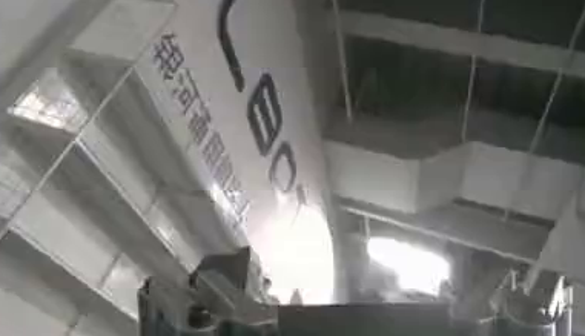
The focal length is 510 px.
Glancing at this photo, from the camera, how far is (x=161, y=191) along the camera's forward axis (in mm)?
3056

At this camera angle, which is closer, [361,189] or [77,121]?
[77,121]

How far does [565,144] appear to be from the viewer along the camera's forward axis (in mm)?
4336

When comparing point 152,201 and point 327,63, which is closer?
point 152,201

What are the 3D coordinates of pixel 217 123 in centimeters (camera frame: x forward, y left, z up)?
(330.4, 47.8, 29.0)

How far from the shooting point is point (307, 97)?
15.380ft

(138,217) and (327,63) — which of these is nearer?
(138,217)

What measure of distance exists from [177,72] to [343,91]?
3061 millimetres

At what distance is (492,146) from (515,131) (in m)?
0.267

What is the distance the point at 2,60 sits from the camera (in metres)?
1.821

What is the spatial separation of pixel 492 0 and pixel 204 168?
8.433 ft

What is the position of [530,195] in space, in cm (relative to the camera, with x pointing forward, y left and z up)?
(489.4, -235.7, -27.3)

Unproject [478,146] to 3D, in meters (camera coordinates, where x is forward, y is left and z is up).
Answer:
(4.709, -1.764, 0.204)

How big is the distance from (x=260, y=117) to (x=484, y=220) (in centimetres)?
357.2

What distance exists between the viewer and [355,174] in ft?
19.100

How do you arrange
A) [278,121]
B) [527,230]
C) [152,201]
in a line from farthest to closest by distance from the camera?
[527,230] → [278,121] → [152,201]

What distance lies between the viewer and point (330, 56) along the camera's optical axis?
495.7 cm

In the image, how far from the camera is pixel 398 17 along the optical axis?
404.9 centimetres

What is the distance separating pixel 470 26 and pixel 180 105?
2315mm

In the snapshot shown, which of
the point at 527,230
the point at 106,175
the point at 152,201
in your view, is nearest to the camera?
the point at 106,175

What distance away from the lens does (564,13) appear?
11.795 feet

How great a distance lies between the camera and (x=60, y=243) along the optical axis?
2.379 metres

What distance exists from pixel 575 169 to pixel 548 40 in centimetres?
132.4
